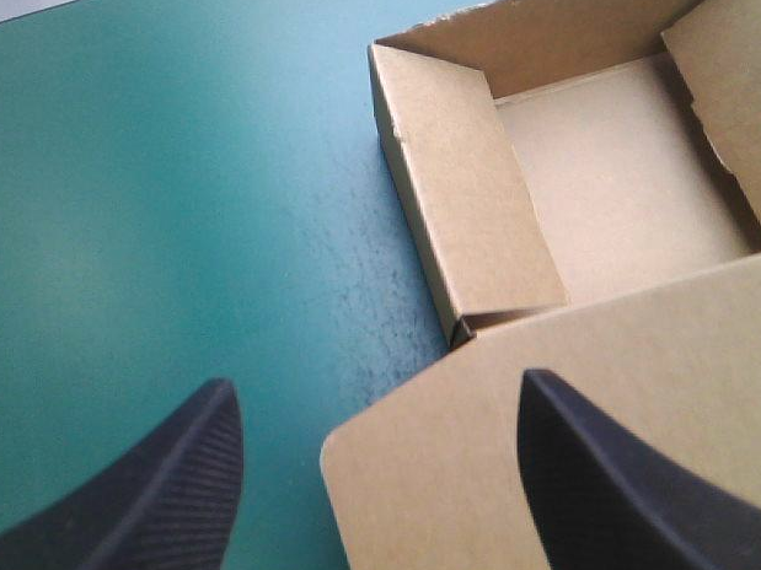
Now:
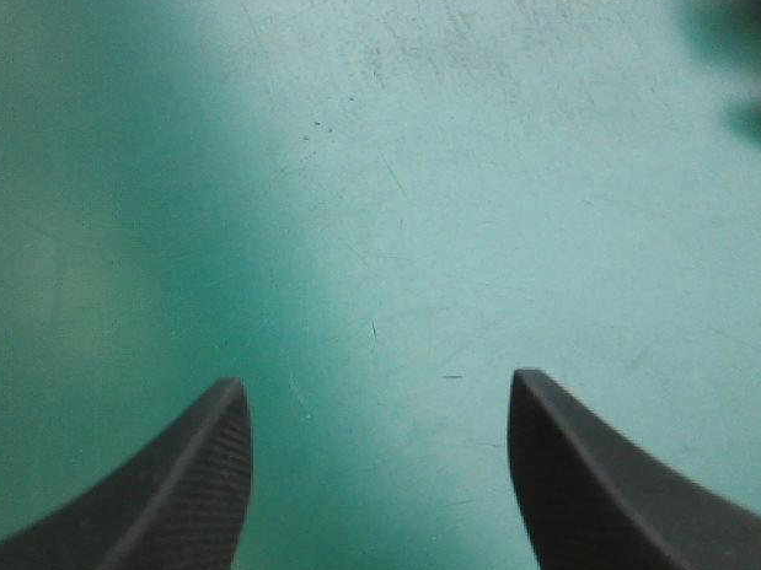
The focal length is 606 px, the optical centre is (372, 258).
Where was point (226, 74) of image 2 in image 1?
hidden
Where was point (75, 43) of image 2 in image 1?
[72, 343]
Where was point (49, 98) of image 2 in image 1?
[45, 412]
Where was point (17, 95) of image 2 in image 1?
[13, 404]
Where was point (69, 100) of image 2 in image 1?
[65, 416]
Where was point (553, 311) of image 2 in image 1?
out of view
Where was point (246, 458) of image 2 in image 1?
on the gripper
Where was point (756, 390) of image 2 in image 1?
out of view
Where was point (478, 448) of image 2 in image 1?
out of view
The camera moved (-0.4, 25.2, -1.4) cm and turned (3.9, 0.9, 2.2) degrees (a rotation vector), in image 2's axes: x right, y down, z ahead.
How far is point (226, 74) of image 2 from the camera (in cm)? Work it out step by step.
Same point in image 1: hidden, so can't triangulate
Depth by eye ≈ 41.9 cm
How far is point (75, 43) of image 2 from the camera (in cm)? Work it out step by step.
Same point in image 1: (72, 343)
Lens distortion: small
Corrected for the turn = (72, 343) rotated by (-3.9, -0.9, -2.2) degrees = (61, 398)
Parallax in y = 398 - 43 = 355 px
Pixels from centre = 398 - 258 = 140 px
Depth = (focal length · move down - pixels from centre · move ahead) / parallax = (606 · 25.2 - 140 · (-1.4)) / 355 = (15271.2 - (-196)) / 355 = 15467.2 / 355 = 43.6 cm
